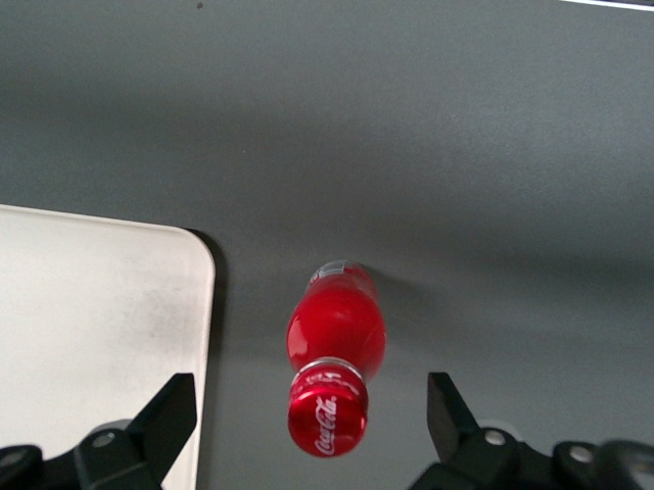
The red cap at pixel (327, 419) has a depth from the camera of 5 in.
From the viewpoint of this photo, point (421, 148) is 12 in away.
From the viewpoint of this photo, point (127, 294) is 12 in away.
The actual distance between the red cap at pixel (327, 419) and point (196, 328) is close to 8 in.
